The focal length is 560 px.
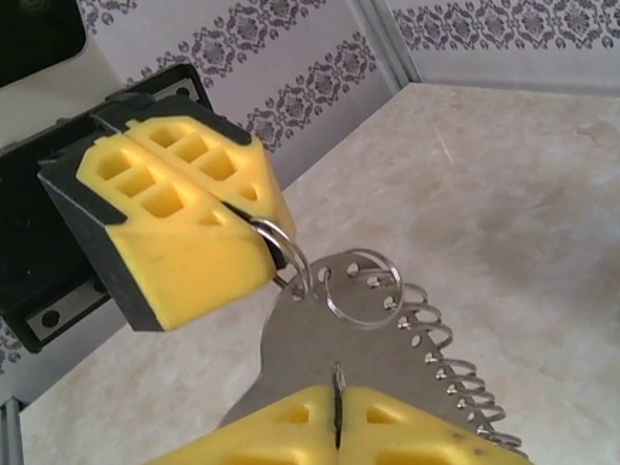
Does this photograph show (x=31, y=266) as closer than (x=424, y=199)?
Yes

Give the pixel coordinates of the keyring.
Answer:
(361, 324)

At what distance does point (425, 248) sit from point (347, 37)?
44.2cm

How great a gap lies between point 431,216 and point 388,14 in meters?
0.41

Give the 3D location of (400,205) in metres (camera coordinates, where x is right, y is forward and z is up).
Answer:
(0.102, 0.624, 0.031)

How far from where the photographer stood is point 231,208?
146 millimetres

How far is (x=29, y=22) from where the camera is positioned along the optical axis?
6.31 inches

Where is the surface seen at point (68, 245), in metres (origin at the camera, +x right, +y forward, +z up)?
(-0.079, 0.189, -0.004)

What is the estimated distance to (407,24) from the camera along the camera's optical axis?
32.52 inches

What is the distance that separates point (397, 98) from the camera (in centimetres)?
84.3

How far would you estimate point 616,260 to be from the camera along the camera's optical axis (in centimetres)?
41.8

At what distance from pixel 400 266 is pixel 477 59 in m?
0.37

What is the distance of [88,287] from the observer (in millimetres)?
203

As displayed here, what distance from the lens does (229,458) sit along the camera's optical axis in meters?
0.07

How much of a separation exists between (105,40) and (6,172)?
0.59 meters

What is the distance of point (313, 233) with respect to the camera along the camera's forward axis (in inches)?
26.56

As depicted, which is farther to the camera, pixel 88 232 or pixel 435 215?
pixel 435 215

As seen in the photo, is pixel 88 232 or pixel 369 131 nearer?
pixel 88 232
